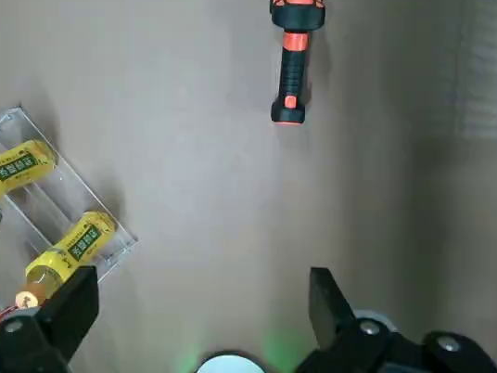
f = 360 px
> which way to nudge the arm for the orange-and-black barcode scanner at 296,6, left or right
right
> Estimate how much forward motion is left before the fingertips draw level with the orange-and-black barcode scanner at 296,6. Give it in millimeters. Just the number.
320
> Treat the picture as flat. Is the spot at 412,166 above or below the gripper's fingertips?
above
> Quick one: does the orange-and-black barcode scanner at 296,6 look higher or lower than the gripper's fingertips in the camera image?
higher
